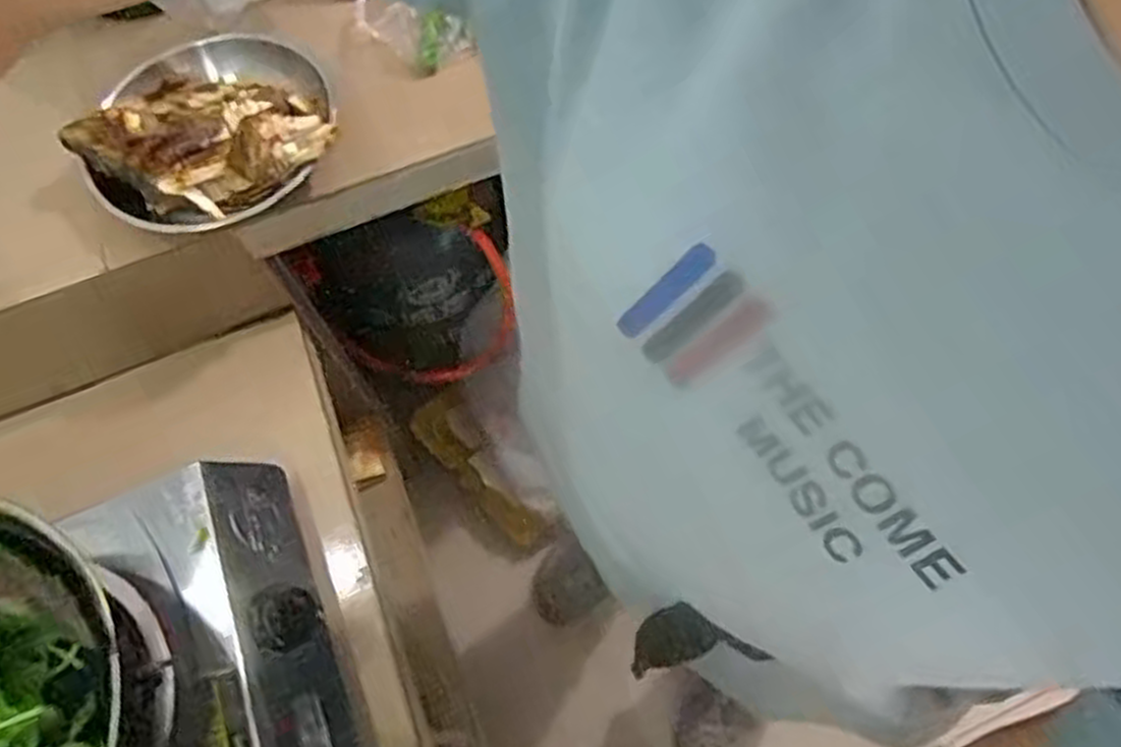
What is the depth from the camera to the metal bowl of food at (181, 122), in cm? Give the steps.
Edges: (107, 208), (317, 66)
Real span across the view ≈ 22.6 cm
Span in the image = √((317 − 107)² + (208 − 66)²) = 254 px
Focal length ≈ 810 px
Distance = focal length × real span ÷ span in the image = 810 × 22.6 ÷ 254 = 72.1 cm
